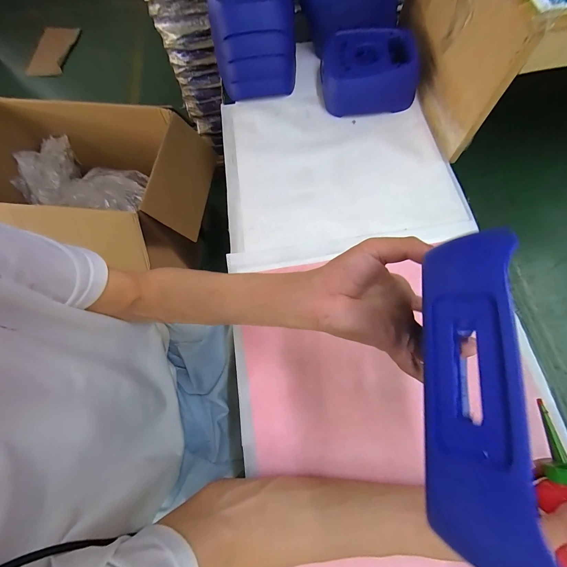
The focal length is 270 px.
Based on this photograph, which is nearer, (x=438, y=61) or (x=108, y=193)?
(x=438, y=61)

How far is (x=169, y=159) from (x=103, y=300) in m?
0.796

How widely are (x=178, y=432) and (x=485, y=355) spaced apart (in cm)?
44.6

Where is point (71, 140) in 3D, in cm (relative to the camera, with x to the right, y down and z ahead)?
(-81.8, -55.2, 103.8)

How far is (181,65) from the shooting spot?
1.046 metres

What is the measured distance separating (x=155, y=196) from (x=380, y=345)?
3.091 ft

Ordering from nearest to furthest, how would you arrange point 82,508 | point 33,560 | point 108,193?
point 33,560, point 82,508, point 108,193

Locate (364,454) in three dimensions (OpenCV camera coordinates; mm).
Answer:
(97, 204, 322)

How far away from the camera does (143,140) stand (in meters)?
1.008

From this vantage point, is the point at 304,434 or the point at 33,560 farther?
the point at 304,434

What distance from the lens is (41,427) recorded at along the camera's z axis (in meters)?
0.229

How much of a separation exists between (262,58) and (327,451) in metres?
0.650

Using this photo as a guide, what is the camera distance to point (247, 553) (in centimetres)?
25.3

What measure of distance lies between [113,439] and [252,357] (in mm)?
183

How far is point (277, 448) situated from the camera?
33.4cm

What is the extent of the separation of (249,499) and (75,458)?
0.569 feet

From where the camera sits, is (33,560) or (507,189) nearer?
(33,560)

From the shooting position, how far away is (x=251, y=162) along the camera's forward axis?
1.591ft

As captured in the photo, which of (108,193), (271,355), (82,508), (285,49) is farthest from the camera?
(108,193)

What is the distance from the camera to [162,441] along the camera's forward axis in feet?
1.264

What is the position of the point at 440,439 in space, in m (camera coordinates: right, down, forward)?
(0.070, 0.069, 0.119)

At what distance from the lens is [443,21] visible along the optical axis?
466mm

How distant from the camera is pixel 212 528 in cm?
25.6
